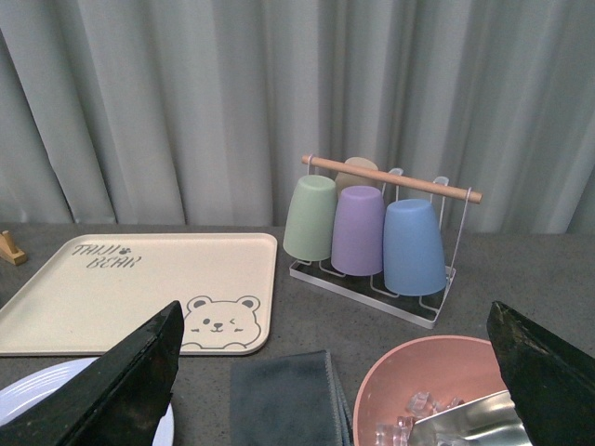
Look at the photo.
- the folded grey cloth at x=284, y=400 left-right relation to gripper: Left.
- the plate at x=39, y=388 left-right relation to gripper: Left.
- the pink bowl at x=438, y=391 left-right relation to gripper: Right.
